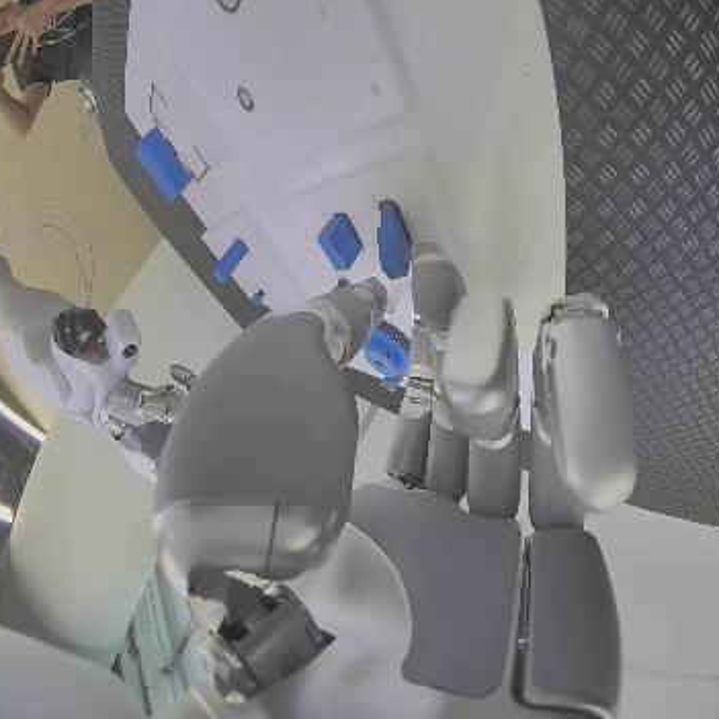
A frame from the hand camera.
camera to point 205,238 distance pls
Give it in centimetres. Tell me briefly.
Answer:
From the viewpoint of this photo, point 205,238 is 30.6 cm away.
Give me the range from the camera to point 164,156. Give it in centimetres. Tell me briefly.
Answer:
Looking through the camera, point 164,156 is about 20.1 cm away.
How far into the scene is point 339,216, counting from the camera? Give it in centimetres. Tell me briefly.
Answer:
Measured from the camera, point 339,216 is 14.4 cm away.
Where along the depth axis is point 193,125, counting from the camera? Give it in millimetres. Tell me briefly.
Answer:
Point 193,125 lies at roughly 149 mm from the camera.
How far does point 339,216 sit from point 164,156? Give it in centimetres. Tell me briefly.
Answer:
In the real scene, point 164,156 and point 339,216 are separated by 20.7 cm, point to point.
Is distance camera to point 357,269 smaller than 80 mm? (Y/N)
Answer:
N
